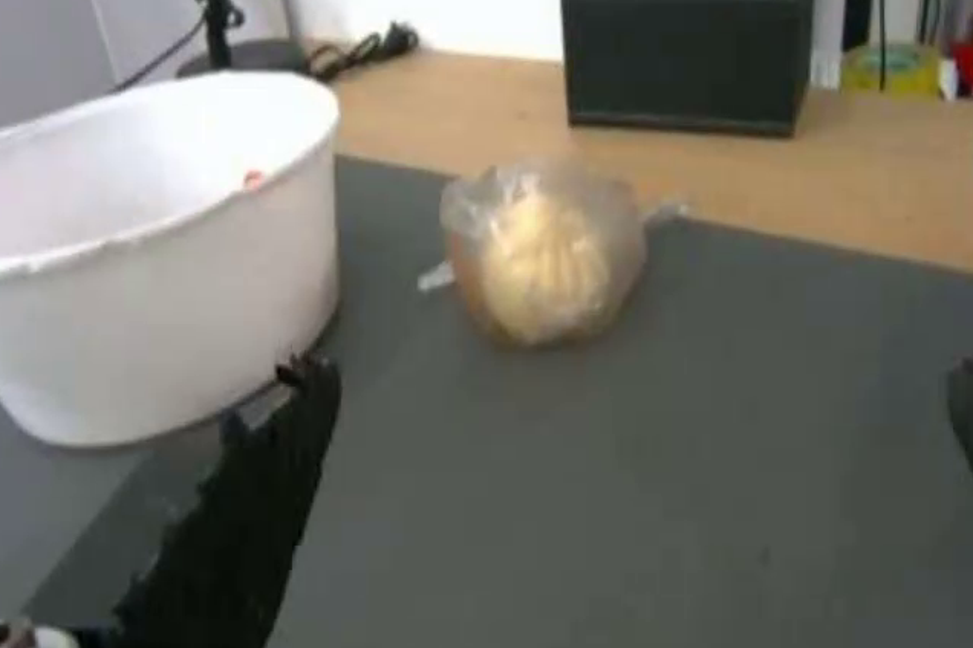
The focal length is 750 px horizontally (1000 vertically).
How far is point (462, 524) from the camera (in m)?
0.347
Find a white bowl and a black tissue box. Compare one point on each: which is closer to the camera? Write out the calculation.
White bowl: at (124, 289), depth ≈ 34.8 cm
Black tissue box: at (686, 40), depth ≈ 62.0 cm
Comparison: 34.8 < 62.0
Closer to the camera: white bowl
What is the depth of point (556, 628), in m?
0.303
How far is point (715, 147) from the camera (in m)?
0.631
